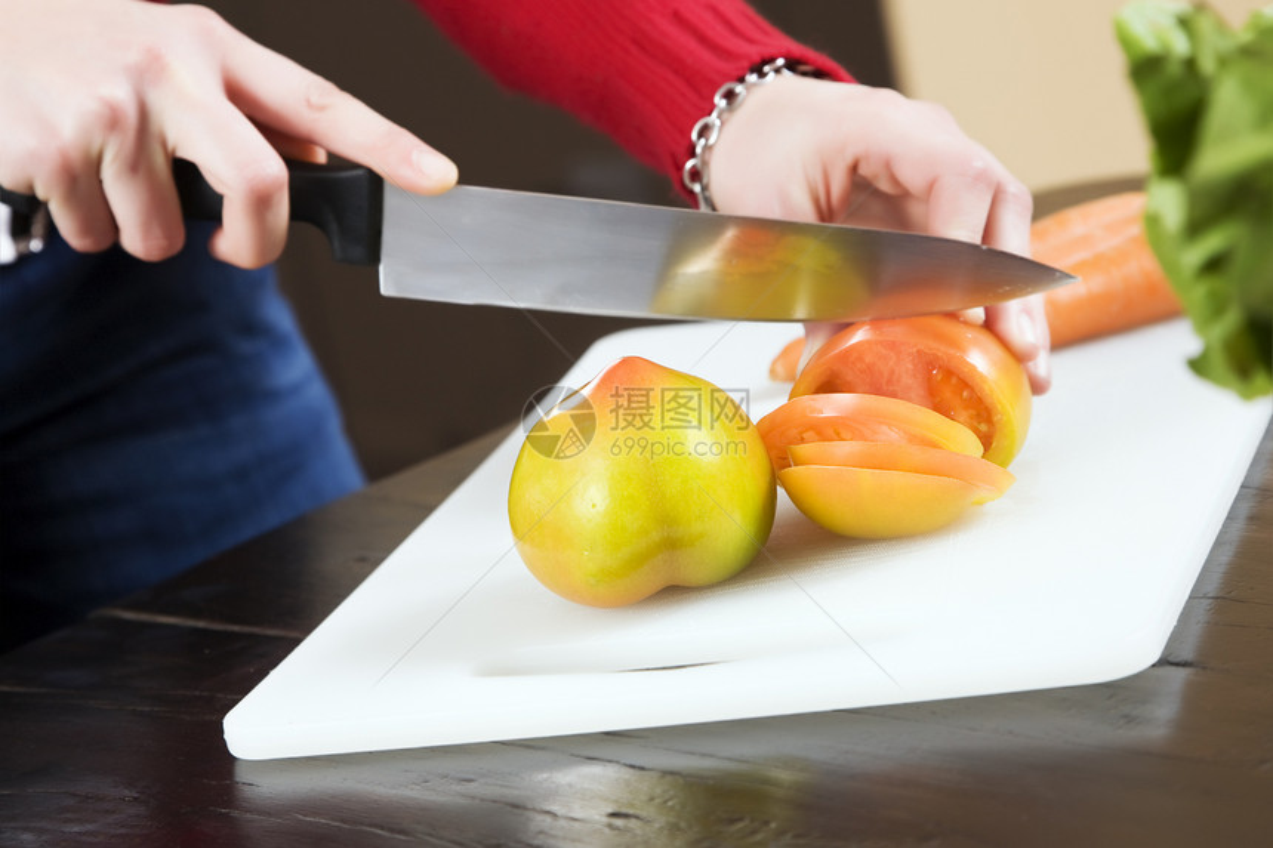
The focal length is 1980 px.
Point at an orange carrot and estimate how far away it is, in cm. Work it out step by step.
Position in the image: (1093, 262)
Edge pixels: (770, 369), (1152, 253)
Apparent span = √((1152 - 770)² + (369 - 253)²) = 399 px
Real span ≈ 14.1 cm
Distance from the camera = focal length × real span / apparent span = 1980 × 14.1 / 399 = 70.0 cm
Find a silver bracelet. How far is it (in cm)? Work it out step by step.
Position in the image: (718, 120)
Edge pixels: (684, 182), (779, 58)
Apparent span = √((779 - 684)² + (182 - 58)²) = 156 px
Real span ≈ 5.5 cm
Distance from the camera = focal length × real span / apparent span = 1980 × 5.5 / 156 = 69.8 cm
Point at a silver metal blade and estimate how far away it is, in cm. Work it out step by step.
Position in the image: (677, 262)
Edge pixels: (387, 244), (1067, 280)
Apparent span = √((1067 - 387)² + (280 - 244)²) = 681 px
Real span ≈ 20.1 cm
Distance from the camera = focal length × real span / apparent span = 1980 × 20.1 / 681 = 58.4 cm
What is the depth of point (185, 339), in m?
0.75
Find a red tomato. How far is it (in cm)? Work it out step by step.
Position in the image: (930, 375)
Edge pixels: (823, 345), (1030, 401)
Apparent span = √((1030 - 823)² + (401 - 345)²) = 214 px
Real span ≈ 6.3 cm
Distance from the camera = focal length × real span / apparent span = 1980 × 6.3 / 214 = 58.3 cm
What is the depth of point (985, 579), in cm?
52.1
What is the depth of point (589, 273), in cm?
58.3
